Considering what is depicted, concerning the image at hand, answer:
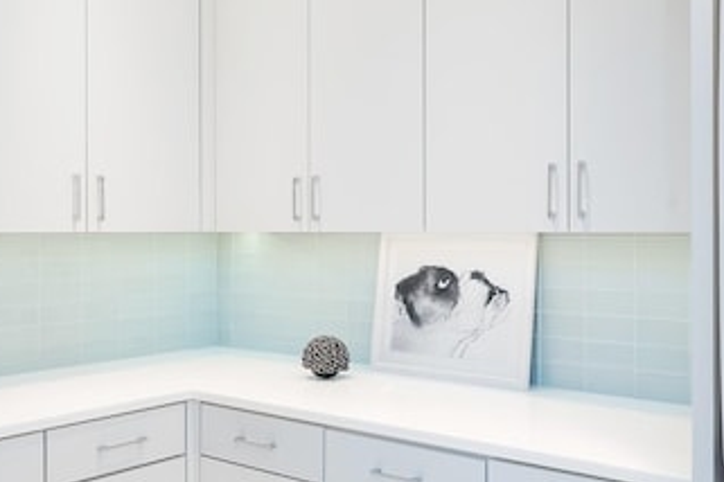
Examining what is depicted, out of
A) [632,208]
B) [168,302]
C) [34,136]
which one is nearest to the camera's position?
[632,208]

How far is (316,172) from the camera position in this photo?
2538mm

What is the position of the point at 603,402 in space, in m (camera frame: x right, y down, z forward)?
(0.65, 0.44, 2.19)

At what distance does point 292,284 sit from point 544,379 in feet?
3.39

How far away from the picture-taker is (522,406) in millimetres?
2139

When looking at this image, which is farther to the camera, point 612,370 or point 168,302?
point 168,302

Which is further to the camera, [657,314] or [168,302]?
[168,302]

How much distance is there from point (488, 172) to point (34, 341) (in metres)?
1.57

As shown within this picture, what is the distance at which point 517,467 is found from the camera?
68.3 inches

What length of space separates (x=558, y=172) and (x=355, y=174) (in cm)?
65

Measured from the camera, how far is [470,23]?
2193mm

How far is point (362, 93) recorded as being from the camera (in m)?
2.43

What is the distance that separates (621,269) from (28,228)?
1.67 meters

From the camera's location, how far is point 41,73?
2.34 m

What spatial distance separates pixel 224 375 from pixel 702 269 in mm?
1641

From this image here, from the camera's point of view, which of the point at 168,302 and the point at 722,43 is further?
the point at 168,302

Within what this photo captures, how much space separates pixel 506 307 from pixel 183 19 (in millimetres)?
1412

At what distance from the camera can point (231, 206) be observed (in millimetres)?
2772

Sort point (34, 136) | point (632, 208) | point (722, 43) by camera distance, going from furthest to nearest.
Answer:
point (34, 136) → point (632, 208) → point (722, 43)

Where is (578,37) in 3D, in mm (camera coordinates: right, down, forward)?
(529, -497, 2010)

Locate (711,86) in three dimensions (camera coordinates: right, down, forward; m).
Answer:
(0.60, -0.26, 1.41)

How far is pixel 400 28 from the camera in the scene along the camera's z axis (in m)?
2.34

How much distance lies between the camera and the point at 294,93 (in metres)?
2.60
